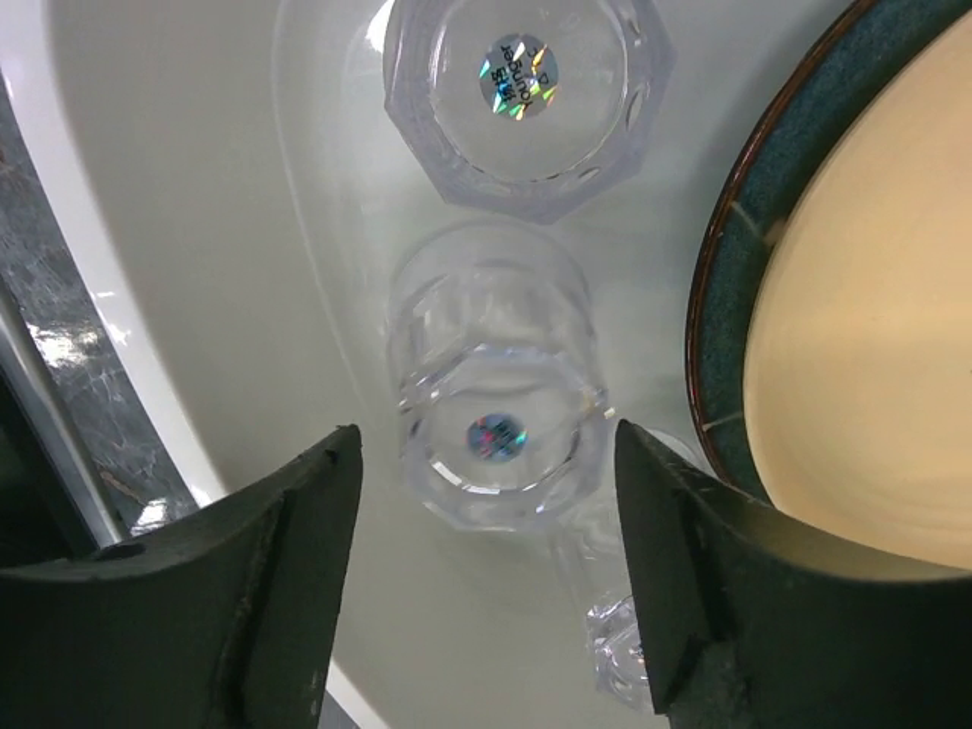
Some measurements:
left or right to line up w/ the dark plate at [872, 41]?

right

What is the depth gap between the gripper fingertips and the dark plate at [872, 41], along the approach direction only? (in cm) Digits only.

5.7

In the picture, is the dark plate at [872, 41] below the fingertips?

no

